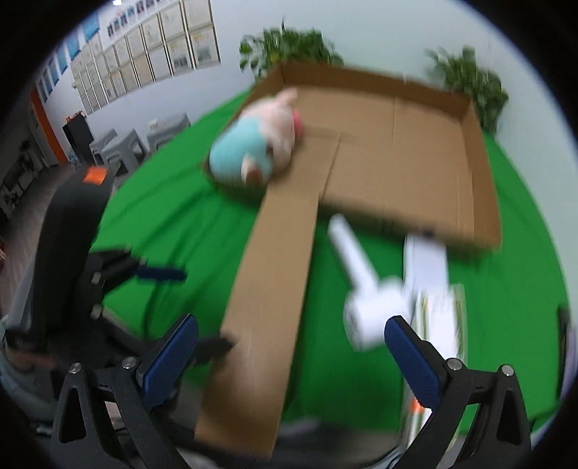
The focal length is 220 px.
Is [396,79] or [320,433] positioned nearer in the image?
[320,433]

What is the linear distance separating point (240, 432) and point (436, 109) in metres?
0.656

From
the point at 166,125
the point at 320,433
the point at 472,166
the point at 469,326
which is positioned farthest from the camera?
the point at 166,125

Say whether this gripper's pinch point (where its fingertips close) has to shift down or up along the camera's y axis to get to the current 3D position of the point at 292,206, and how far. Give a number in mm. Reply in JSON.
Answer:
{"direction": "up", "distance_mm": 82}

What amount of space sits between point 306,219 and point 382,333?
0.445 feet

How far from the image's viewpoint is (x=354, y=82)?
1.327 ft

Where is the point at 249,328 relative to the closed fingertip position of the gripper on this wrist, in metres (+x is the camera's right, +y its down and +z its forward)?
(-0.034, 0.027, 0.035)

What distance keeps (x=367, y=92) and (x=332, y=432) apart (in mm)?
636

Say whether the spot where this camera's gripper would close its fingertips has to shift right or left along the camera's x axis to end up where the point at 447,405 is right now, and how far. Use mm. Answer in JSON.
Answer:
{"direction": "right", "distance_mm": 48}

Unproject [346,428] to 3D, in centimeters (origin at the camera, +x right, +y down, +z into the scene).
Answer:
(5.8, 18.6, 16.8)

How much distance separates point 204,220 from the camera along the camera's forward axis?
1.133 ft

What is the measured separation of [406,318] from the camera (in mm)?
182

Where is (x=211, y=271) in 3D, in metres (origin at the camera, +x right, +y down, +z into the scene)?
(-0.109, 0.031, 0.291)

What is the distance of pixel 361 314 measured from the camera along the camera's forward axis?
0.187m

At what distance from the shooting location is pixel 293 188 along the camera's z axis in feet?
1.143

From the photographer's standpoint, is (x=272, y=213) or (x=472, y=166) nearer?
(x=272, y=213)

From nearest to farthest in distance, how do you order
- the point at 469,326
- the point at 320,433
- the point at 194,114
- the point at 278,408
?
the point at 278,408, the point at 320,433, the point at 469,326, the point at 194,114

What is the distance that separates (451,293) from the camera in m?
0.180

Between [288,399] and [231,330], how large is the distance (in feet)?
0.350

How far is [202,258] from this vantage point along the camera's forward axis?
30.3 cm

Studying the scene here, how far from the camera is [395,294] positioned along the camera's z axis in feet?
0.631

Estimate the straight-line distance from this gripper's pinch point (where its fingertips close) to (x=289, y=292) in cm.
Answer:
5.3

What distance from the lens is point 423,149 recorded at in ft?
1.118

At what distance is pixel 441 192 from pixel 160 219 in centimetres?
50.2

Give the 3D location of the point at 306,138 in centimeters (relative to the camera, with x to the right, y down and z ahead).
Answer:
(3.0, -21.0, 38.4)

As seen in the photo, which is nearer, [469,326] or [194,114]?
[469,326]
